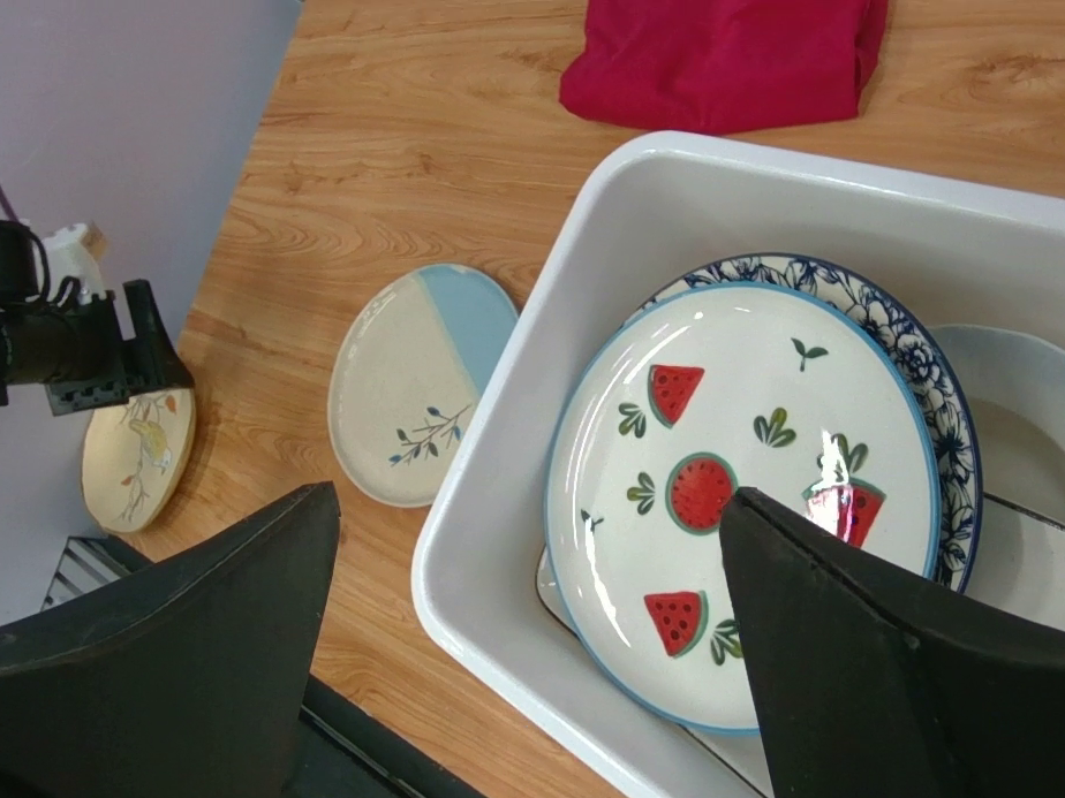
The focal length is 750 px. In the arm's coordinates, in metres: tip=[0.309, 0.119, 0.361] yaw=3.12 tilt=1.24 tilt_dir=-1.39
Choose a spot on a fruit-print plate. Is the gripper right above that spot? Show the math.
Fruit-print plate: at (701, 396)
Going straight down, the gripper lands at: (825, 589)
Offset right in the image ≈ -0.026 m
Offset up in the image ≈ 0.086 m
Image right, in the arm's axes = (cos(yaw), sin(yaw)) = (cos(3.12), sin(3.12)) = (-1.000, 0.022)
Image up, in the arm's axes = (-sin(yaw), cos(yaw)) = (-0.022, -1.000)
Move = offset right · image right + offset up · image up = -0.026 · (-1.000, 0.022) + 0.086 · (-0.022, -1.000) = (0.024, -0.087) m
New position = tip + move = (0.309, 0.119) + (0.024, -0.087) = (0.333, 0.032) m
Length of the move = √(0.024² + (-0.087)²) = 0.090 m
Lined up (within 0.02 m)? 0.090 ≥ 0.02, so no
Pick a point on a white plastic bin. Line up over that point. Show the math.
White plastic bin: at (1011, 222)
Going straight down, the gripper lands at: (825, 589)
Offset right in the image ≈ 0.109 m
Offset up in the image ≈ 0.121 m
Image right, in the arm's axes = (cos(yaw), sin(yaw)) = (cos(3.12), sin(3.12)) = (-1.000, 0.022)
Image up, in the arm's axes = (-sin(yaw), cos(yaw)) = (-0.022, -1.000)
Move = offset right · image right + offset up · image up = 0.109 · (-1.000, 0.022) + 0.121 · (-0.022, -1.000) = (-0.112, -0.119) m
New position = tip + move = (0.309, 0.119) + (-0.112, -0.119) = (0.197, 0.000) m
Length of the move = √((-0.112)² + (-0.119)²) = 0.163 m
Lined up already (within 0.02 m)? 0.163 ≥ 0.02, so no
